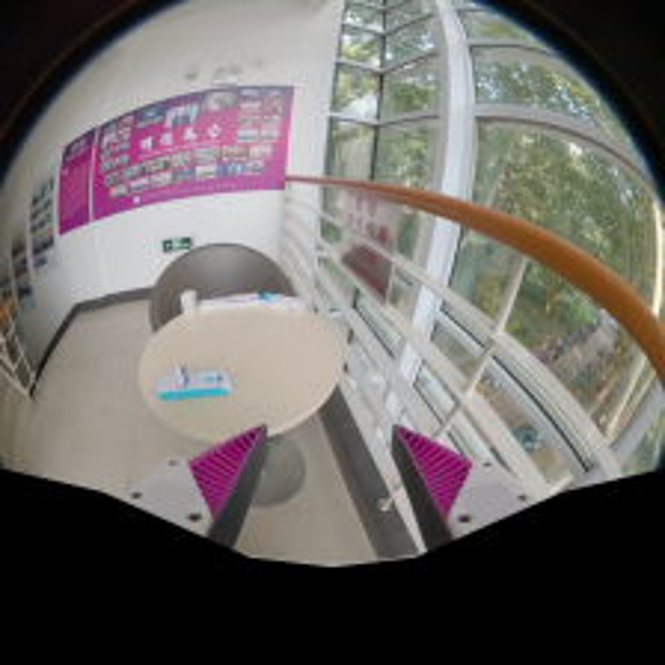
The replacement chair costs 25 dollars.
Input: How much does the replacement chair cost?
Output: The replacement chair costs 25 dollars.
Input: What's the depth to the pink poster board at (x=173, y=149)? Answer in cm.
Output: ~162.5 centimeters
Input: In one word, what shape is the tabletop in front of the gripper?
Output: Round
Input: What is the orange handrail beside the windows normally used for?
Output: It is used for holding on to for support and safety.
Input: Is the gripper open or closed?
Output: The gripper is open.
